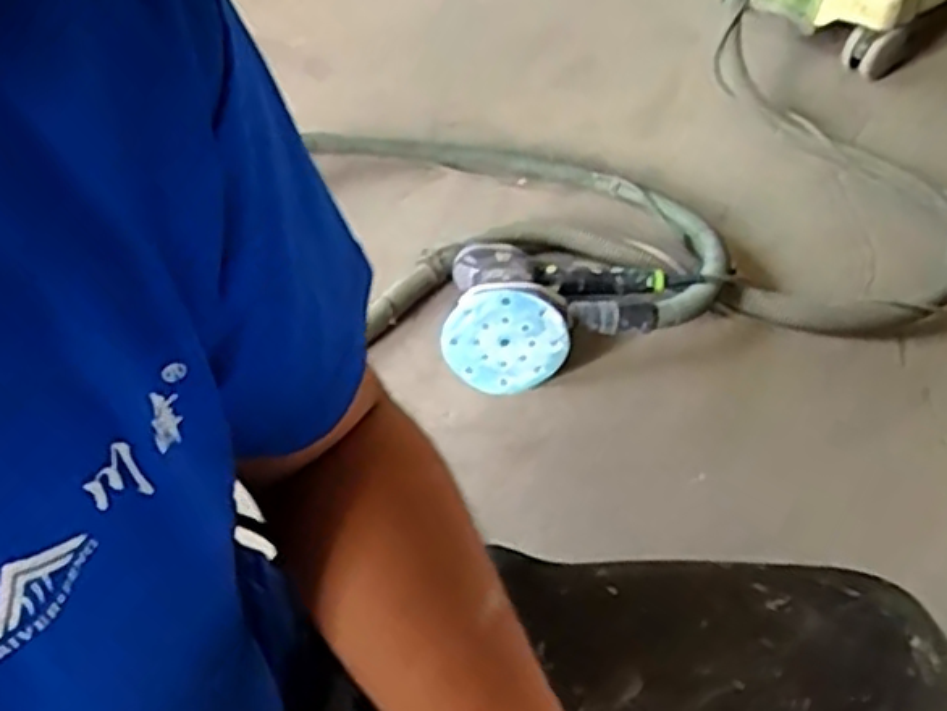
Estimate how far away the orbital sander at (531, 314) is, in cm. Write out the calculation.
Opposite edges: (453, 281), (663, 281)
True size ≈ 25.9 cm
Apparent size = 663 - 453 = 210 px
Focal length ≈ 920 px
Depth = focal length * true size / apparent size = 920 * 25.9 / 210 = 113.5 cm
